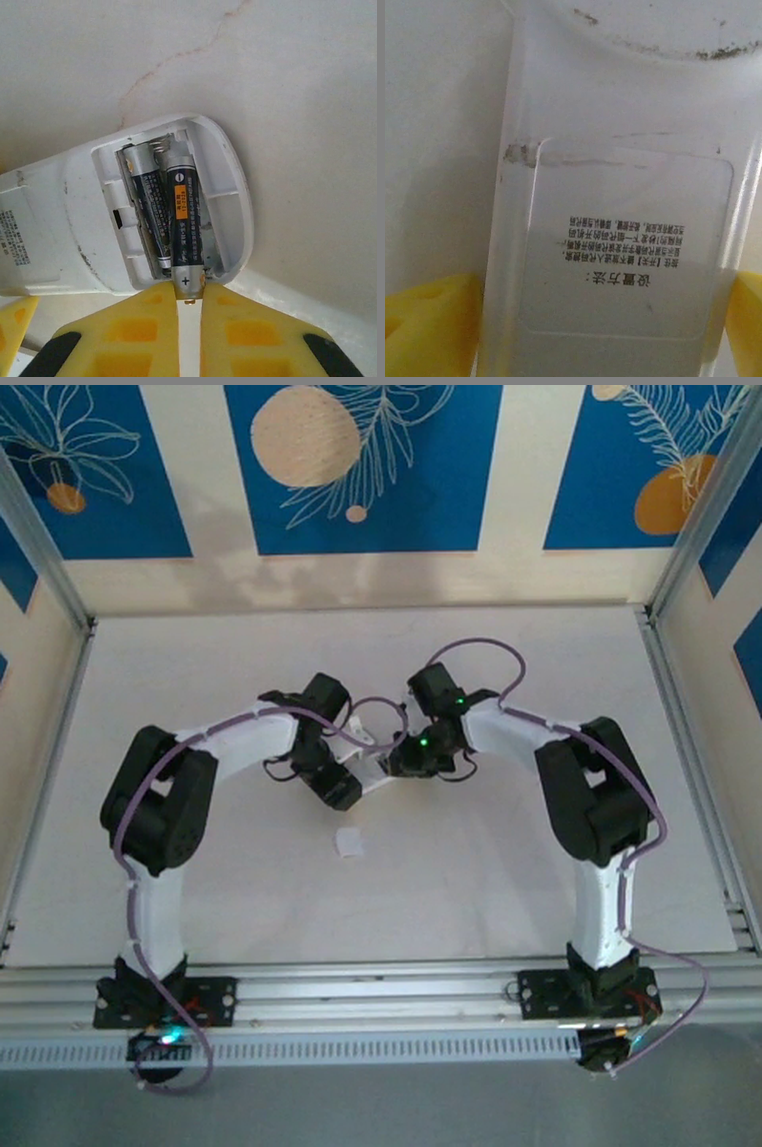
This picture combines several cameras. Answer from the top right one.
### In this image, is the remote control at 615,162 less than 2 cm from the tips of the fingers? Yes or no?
no

